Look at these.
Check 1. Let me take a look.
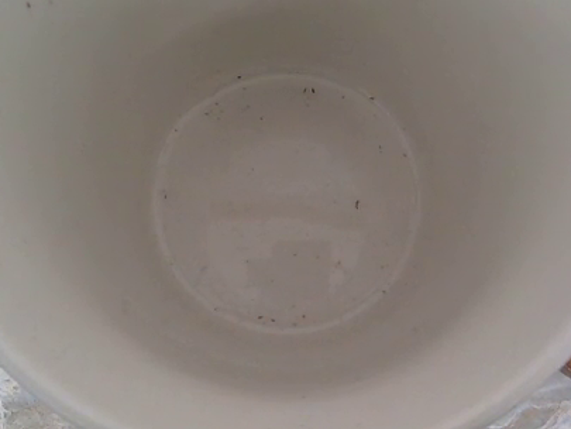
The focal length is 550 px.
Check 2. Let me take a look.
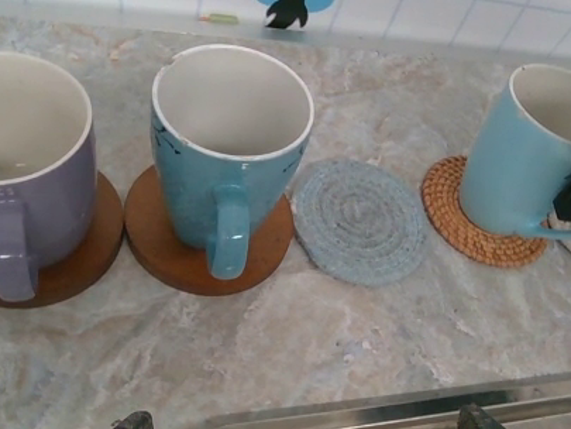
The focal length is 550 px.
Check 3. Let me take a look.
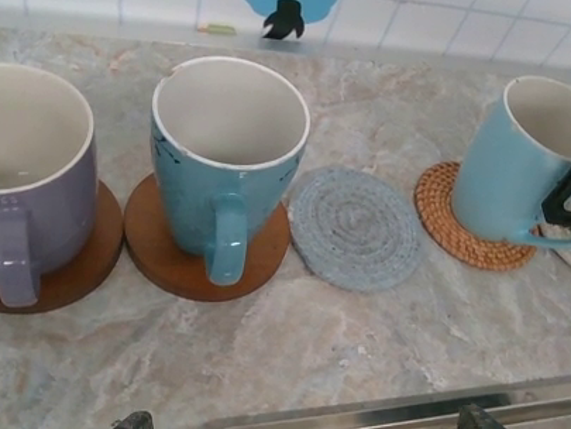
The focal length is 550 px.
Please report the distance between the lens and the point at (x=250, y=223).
The depth is 12.2 inches.
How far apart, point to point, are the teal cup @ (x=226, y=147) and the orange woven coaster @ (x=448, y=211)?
I'd say 7.6 inches.
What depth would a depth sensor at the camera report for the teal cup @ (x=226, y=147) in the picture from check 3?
13.5 inches.
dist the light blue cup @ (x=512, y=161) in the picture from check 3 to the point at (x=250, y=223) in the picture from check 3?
Looks like 7.0 inches.
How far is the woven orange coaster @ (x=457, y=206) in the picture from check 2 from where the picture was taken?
16.8 inches from the camera.
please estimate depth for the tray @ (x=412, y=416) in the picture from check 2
12.4 inches.
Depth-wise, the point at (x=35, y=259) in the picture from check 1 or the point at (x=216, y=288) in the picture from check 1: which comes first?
It looks like the point at (x=35, y=259) in the picture from check 1 is nearer.
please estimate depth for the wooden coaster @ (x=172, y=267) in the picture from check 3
Maybe 13.5 inches.
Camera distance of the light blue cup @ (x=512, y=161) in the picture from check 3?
I'd say 14.1 inches.
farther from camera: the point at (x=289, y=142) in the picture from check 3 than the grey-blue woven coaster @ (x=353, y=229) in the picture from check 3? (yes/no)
no
